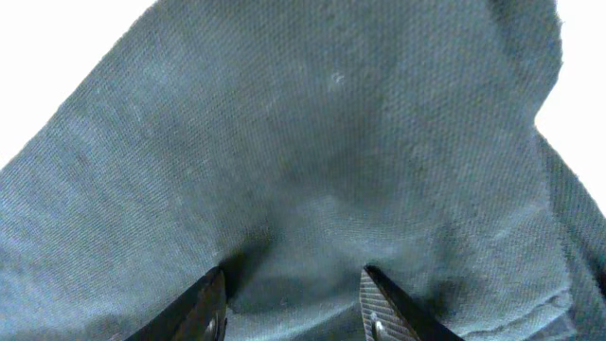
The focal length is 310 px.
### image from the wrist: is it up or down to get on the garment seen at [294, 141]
up

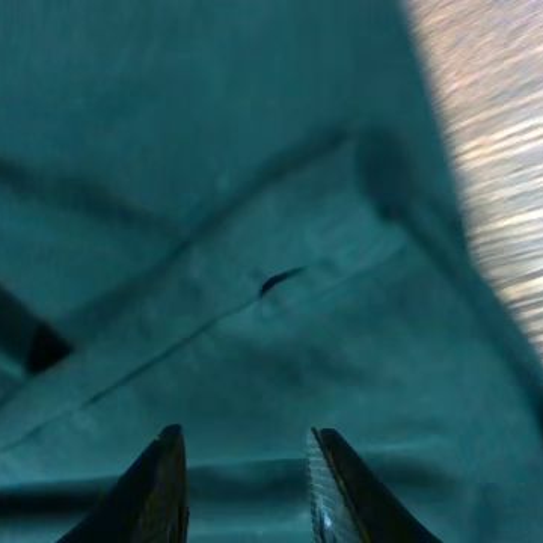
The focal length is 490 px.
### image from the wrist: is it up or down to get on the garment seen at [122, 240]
up

